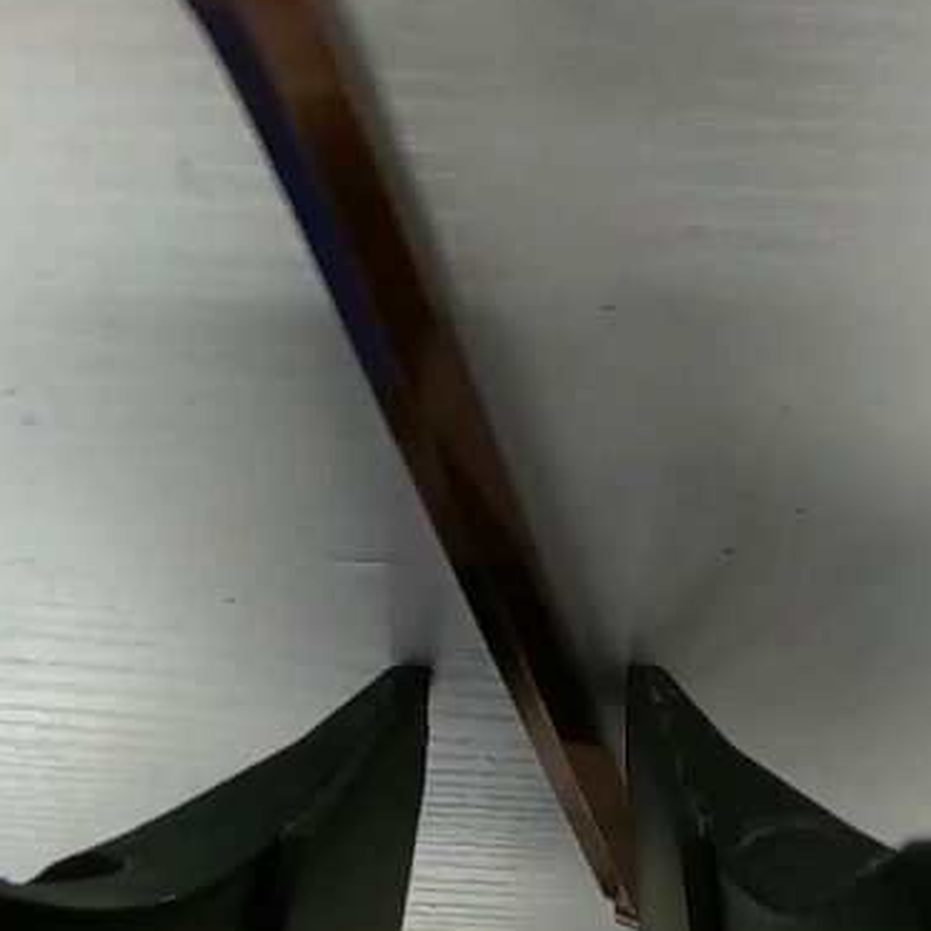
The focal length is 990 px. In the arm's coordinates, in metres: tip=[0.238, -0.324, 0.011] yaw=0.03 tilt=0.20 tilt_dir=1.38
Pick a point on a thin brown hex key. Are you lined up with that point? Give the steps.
Thin brown hex key: at (434, 416)
Where the gripper would land: (521, 685)
Gap right in the picture ≈ -0.009 m
Gap up in the picture ≈ 0.048 m
Picture right, in the arm's axes = (cos(yaw), sin(yaw)) = (cos(0.03), sin(0.03)) = (1.000, 0.030)
Picture up, in the arm's axes = (-sin(yaw), cos(yaw)) = (-0.030, 1.000)
Move = gap right × picture right + gap up × picture up = -0.009 × (1.000, 0.030) + 0.048 × (-0.030, 1.000) = (-0.010, 0.048) m
Target = tip + move = (0.238, -0.324) + (-0.010, 0.048) = (0.228, -0.276) m
Length of the move = √((-0.010)² + 0.048²) = 0.049 m
Lined up (within 0.02 m)? 0.049 ≥ 0.02, so no
